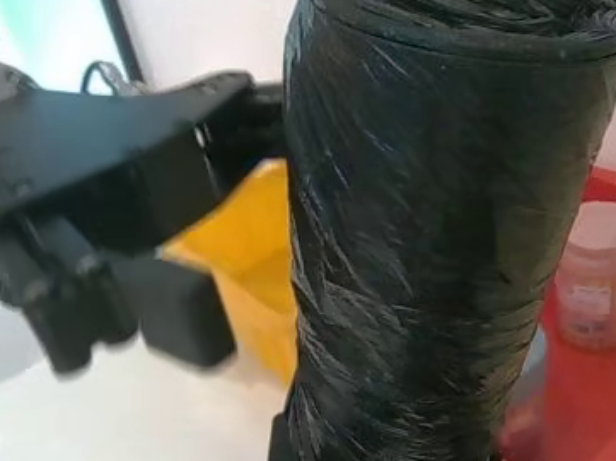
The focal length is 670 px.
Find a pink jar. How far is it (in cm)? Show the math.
Position in the image: (601, 260)
Edge pixels: (586, 348), (608, 203)
Span in pixels = √((608 − 586)² + (348 − 203)²) = 147 px
Actual span ≈ 8.9 cm
Distance = focal length × actual span / span in pixels = 670 × 8.9 / 147 = 40.6 cm
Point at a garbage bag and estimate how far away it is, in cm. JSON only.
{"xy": [458, 69], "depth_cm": 7.8}
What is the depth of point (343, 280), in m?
0.105
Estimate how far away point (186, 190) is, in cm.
17.0
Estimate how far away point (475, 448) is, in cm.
13.2
